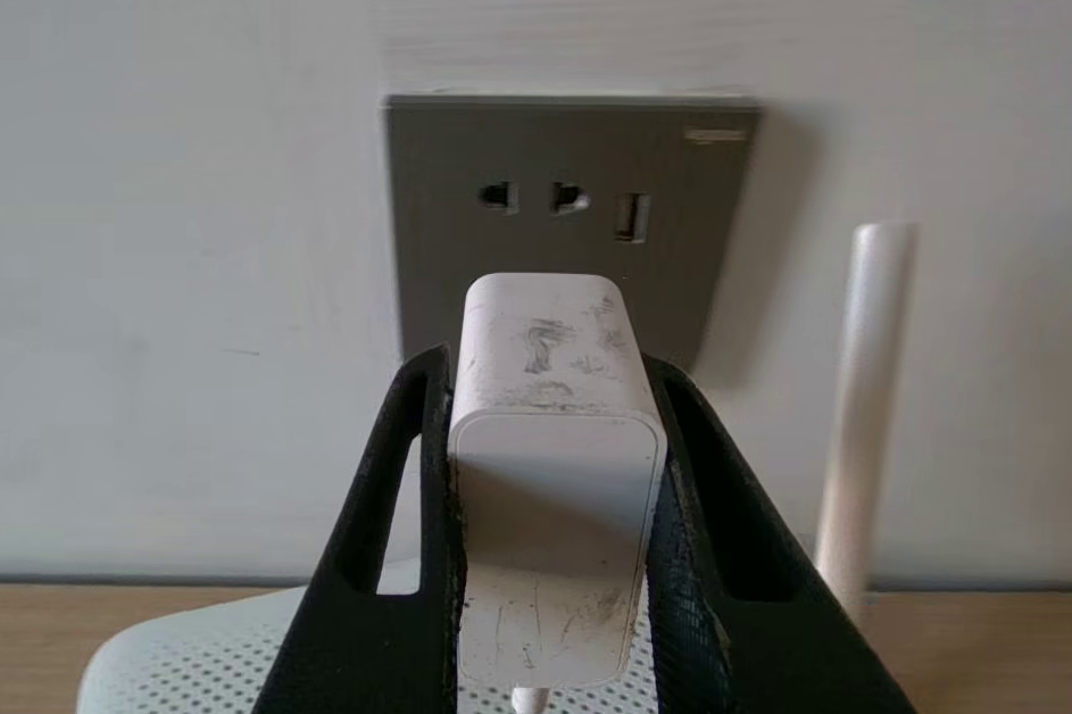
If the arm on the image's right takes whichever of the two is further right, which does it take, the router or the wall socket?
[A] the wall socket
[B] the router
A
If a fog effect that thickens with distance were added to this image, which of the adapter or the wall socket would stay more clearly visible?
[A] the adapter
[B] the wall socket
A
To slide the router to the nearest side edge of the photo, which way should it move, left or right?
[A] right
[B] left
B
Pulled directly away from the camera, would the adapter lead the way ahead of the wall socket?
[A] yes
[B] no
B
